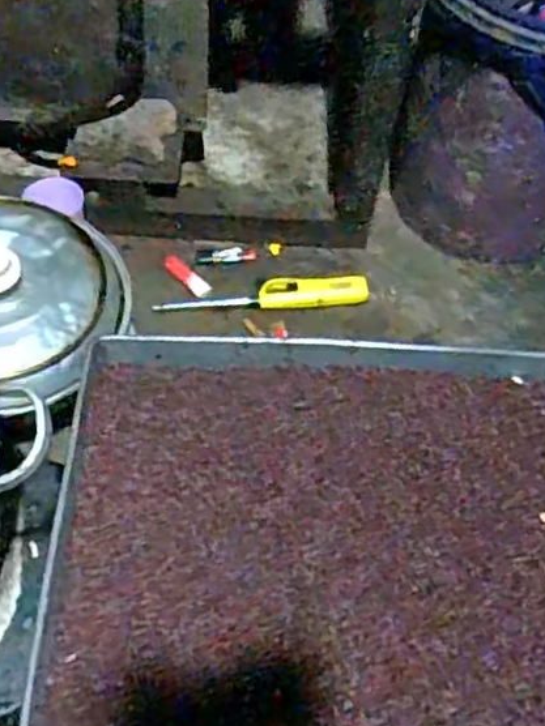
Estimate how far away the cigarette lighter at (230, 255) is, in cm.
108.1
